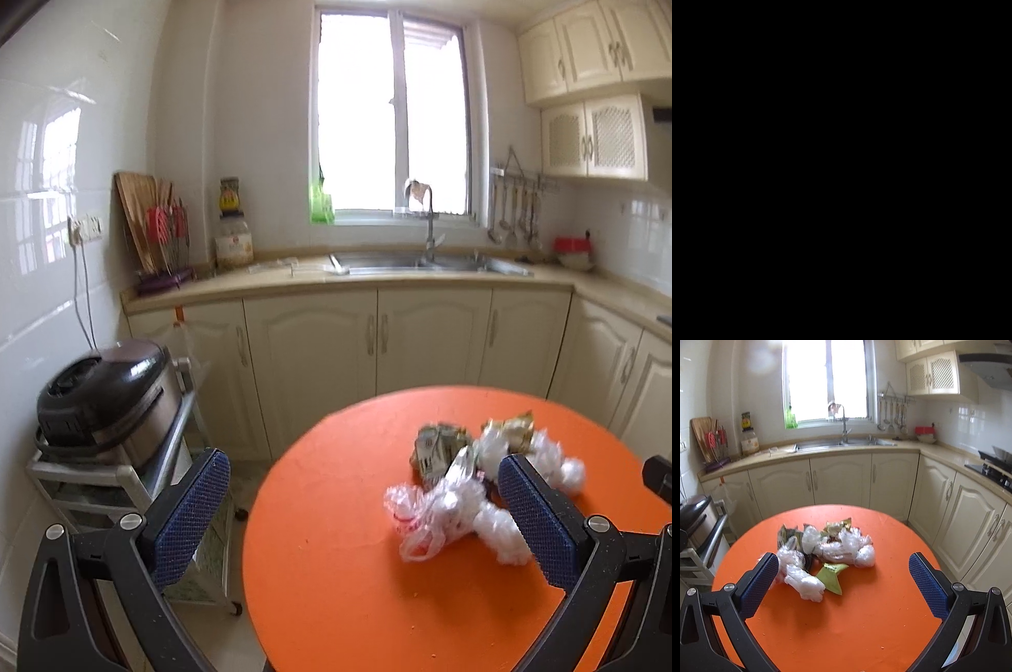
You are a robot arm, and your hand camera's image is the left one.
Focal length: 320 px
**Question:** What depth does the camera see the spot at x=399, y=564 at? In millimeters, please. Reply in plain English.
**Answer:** From the lens, the spot at x=399, y=564 is about 329 mm away.

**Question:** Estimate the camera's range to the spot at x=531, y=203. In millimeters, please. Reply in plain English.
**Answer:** The spot at x=531, y=203 lies at roughly 1657 mm from the camera.

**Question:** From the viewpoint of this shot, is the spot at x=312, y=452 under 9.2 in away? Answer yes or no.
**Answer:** No.

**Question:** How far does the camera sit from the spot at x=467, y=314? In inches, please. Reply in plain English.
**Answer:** In camera coordinates, the spot at x=467, y=314 has a depth of 50.3 in.

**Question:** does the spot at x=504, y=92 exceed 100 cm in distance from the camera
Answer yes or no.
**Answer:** Yes.

